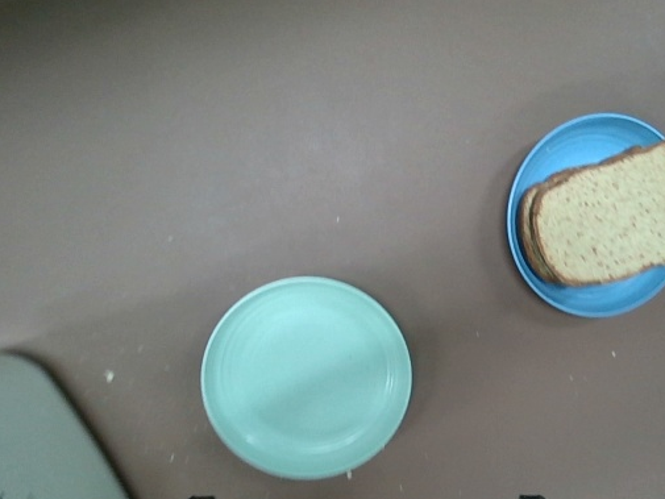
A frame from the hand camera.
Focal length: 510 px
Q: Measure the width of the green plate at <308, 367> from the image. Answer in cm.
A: 19.8 centimeters
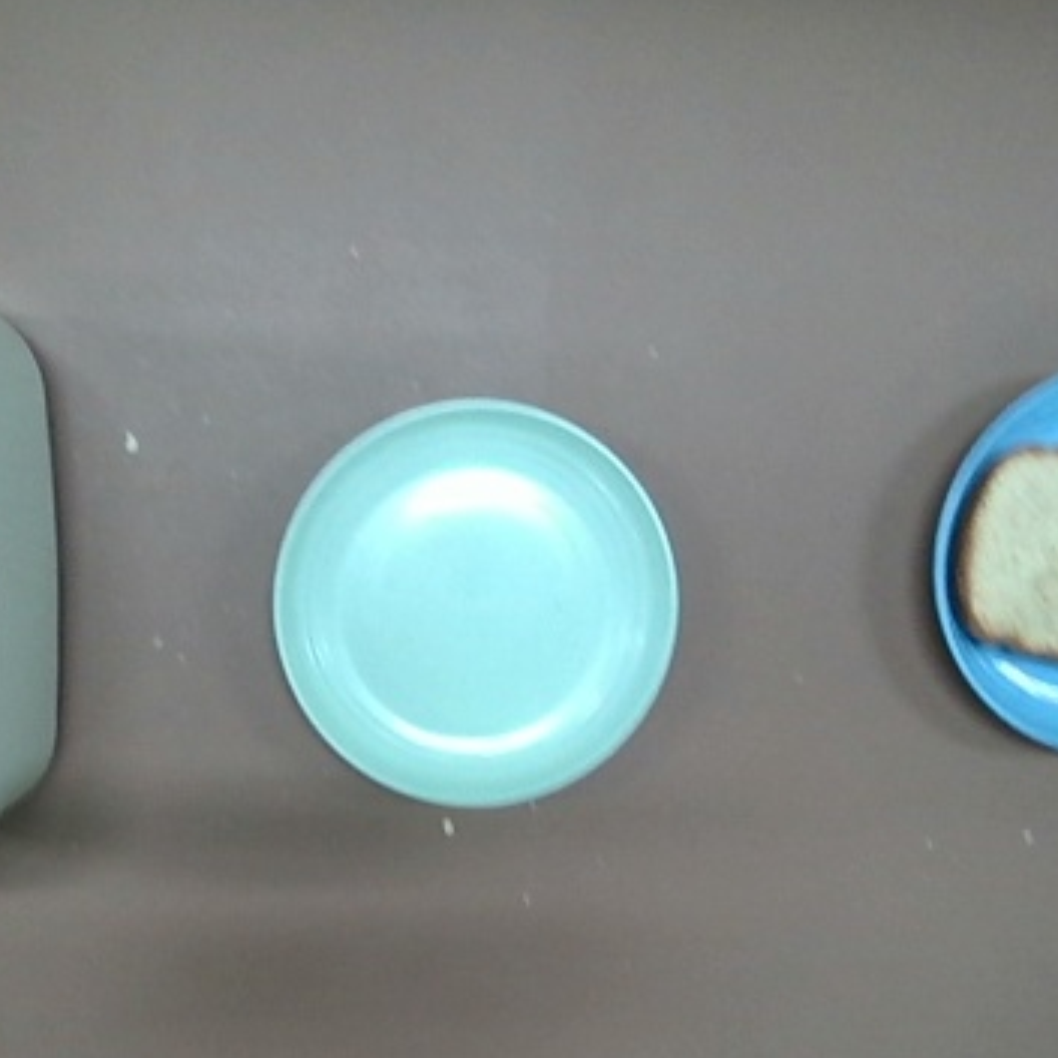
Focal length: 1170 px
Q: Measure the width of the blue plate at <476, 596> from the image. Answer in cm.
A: 19.9 centimeters
